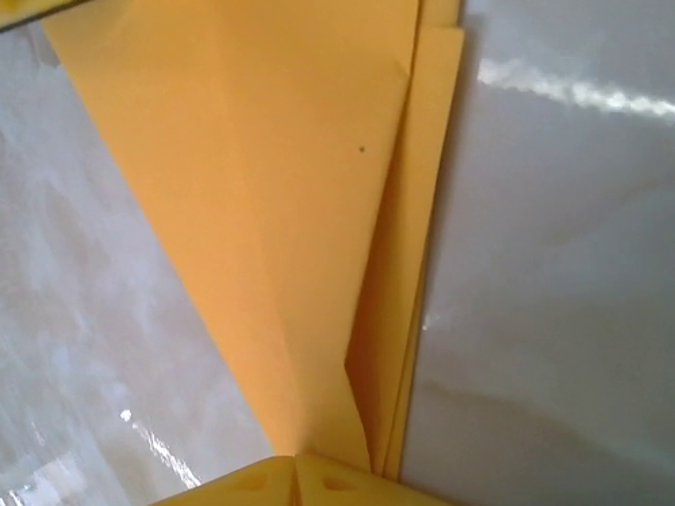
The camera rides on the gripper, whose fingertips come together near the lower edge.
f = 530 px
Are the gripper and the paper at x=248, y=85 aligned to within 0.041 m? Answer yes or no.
no

